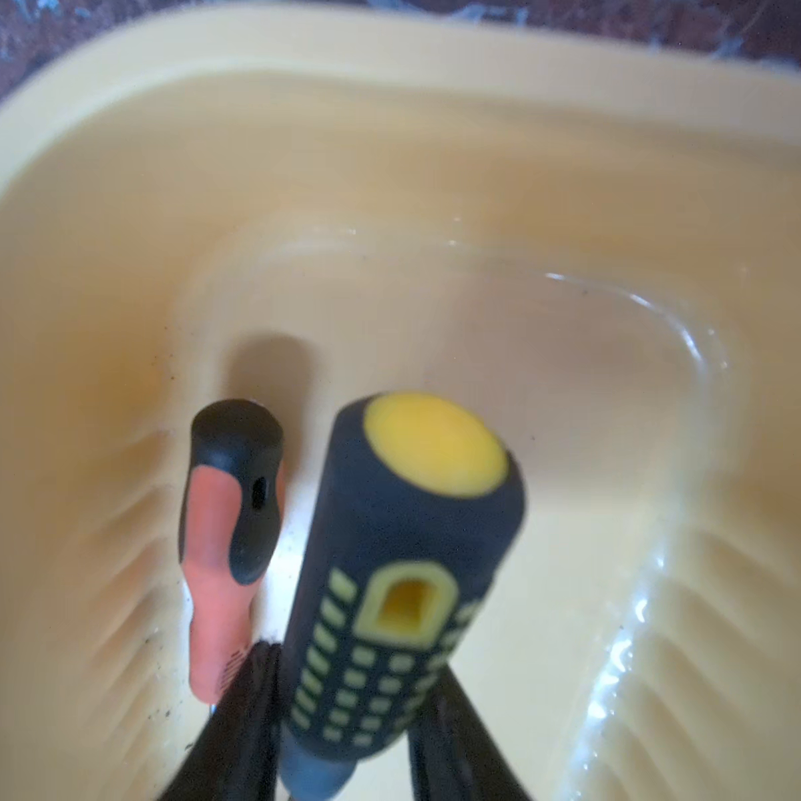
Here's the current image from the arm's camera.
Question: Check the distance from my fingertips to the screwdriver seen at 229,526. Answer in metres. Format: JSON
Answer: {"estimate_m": 0.036}

